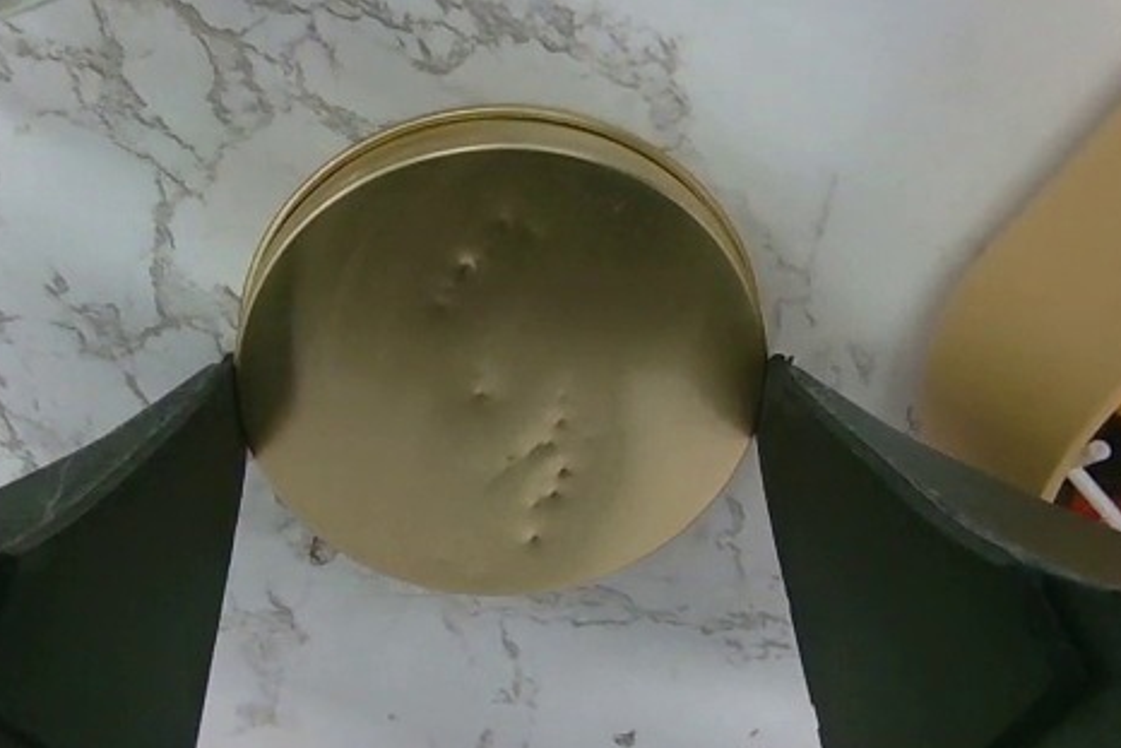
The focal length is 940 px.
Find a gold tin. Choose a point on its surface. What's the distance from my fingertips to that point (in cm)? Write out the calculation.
Where the fingertips would meet: at (505, 400), depth ≈ 14.9 cm
Gold tin: at (503, 352), depth ≈ 13.7 cm
Forward = object depth - fingertip depth = 13.7 - 14.9 = -1.2 cm
Right of the fingertips ≈ 0.0 cm
Down from the fingertips ≈ -0.9 cm
Distance = √(forward² + right² + down²) = √((-1.2)² + 0.0² + (-0.9)²) = 1.5 cm
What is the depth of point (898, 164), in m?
0.145
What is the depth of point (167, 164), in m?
0.140
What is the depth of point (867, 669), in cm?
10.4
